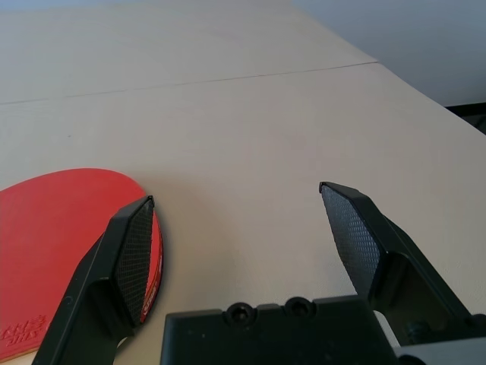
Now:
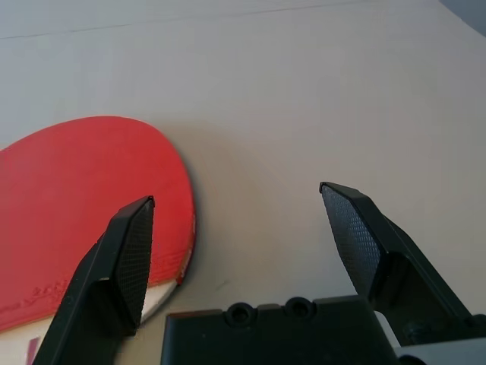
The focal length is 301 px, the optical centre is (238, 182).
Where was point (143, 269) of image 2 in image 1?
on the gripper
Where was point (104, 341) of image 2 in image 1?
on the gripper
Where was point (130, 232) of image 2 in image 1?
on the gripper
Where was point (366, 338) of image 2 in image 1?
on the gripper
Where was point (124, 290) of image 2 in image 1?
on the gripper
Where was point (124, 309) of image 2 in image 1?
on the gripper
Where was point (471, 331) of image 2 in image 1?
on the gripper
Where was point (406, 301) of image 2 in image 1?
on the gripper
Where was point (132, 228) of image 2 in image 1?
on the gripper
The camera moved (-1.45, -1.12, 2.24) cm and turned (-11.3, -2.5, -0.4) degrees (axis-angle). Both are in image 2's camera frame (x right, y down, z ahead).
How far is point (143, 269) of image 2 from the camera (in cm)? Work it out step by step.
Same point in image 1: it moves with the camera, so can't triangulate
Depth by eye ~ 10.9 cm
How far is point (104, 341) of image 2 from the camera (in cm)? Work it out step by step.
Same point in image 1: it moves with the camera, so can't triangulate
Depth by eye ~ 8.3 cm
